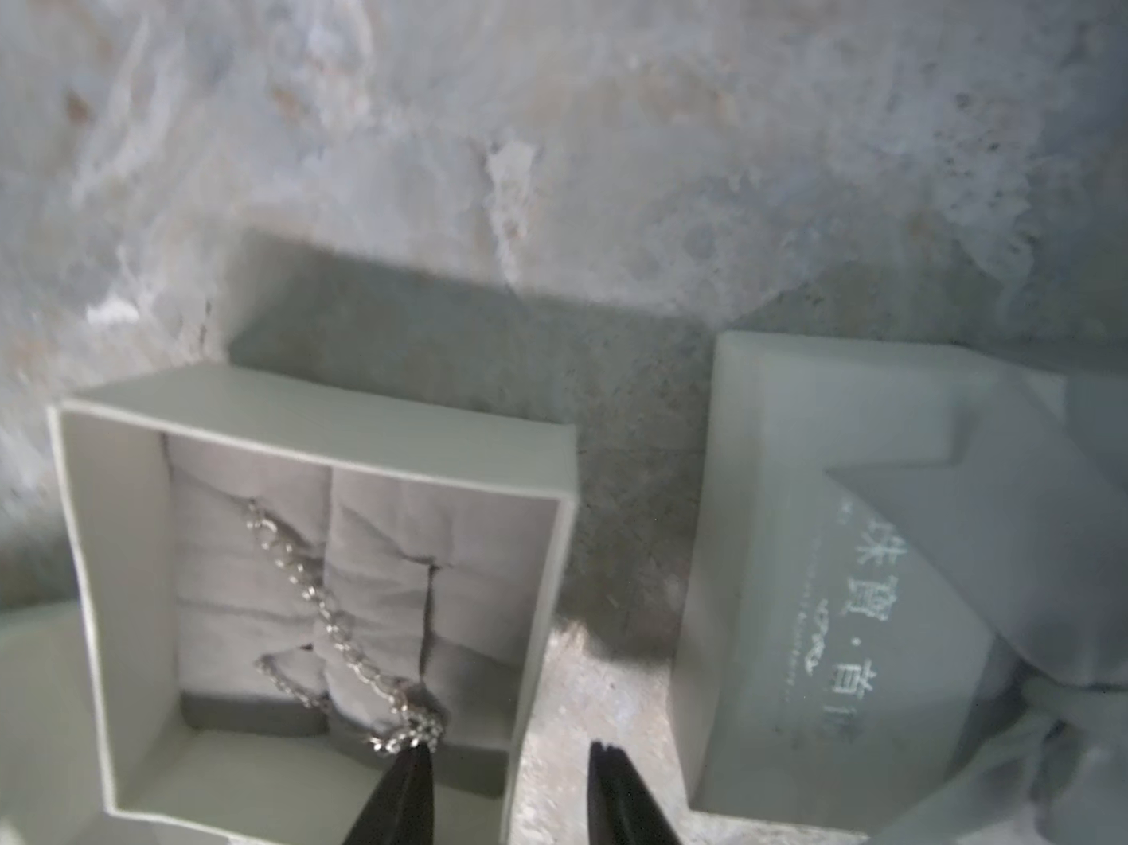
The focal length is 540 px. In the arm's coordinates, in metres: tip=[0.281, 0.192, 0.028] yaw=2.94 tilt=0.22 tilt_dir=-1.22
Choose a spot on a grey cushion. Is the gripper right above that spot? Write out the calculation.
Grey cushion: pixel (234, 595)
Spot straight below the gripper: (511, 713)
Gap right in the picture ≈ -0.058 m
Gap up in the picture ≈ 0.022 m
Picture right, in the arm's axes = (cos(yaw), sin(yaw)) = (cos(2.94), sin(2.94)) = (-0.980, 0.200)
Picture up, in the arm's axes = (-sin(yaw), cos(yaw)) = (-0.200, -0.980)
Move = gap right × picture right + gap up × picture up = -0.058 × (-0.980, 0.200) + 0.022 × (-0.200, -0.980) = (0.052, -0.033) m
New position = tip + move = (0.281, 0.192) + (0.052, -0.033) = (0.333, 0.159) m
Length of the move = √(0.052² + (-0.033)²) = 0.062 m
Lined up (within 0.02 m)? 0.062 ≥ 0.02, so no
